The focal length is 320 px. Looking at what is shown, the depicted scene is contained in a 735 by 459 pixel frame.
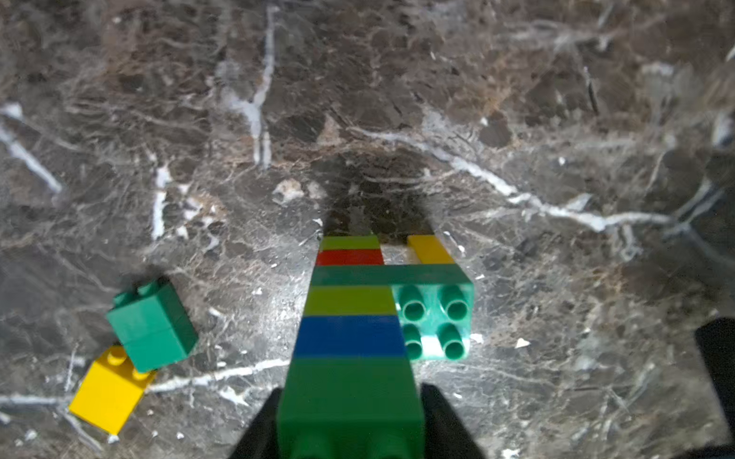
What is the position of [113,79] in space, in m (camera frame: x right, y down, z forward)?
(-0.127, -0.070, 0.149)

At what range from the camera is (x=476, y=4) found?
15.0 centimetres

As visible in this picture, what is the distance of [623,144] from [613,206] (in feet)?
0.101

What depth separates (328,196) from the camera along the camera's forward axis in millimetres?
170

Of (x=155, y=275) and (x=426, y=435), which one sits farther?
(x=155, y=275)

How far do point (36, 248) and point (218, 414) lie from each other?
0.142 meters

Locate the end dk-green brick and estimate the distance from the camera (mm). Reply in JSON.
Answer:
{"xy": [347, 415], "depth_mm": 68}

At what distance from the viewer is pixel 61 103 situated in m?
0.150

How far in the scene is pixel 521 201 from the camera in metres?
0.177

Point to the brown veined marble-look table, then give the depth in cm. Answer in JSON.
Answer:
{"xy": [346, 68], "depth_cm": 15.4}

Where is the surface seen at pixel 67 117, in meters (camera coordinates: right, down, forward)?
(-0.154, -0.054, 0.152)

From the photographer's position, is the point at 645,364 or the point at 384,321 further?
the point at 645,364

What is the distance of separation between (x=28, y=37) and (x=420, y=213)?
21.2cm

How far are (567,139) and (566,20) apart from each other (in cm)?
5.2

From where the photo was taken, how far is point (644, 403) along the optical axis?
0.217 meters

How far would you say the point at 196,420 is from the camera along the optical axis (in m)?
0.205

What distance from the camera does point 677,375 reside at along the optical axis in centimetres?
21.2

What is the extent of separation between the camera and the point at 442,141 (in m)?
0.166

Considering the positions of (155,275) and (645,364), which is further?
(645,364)
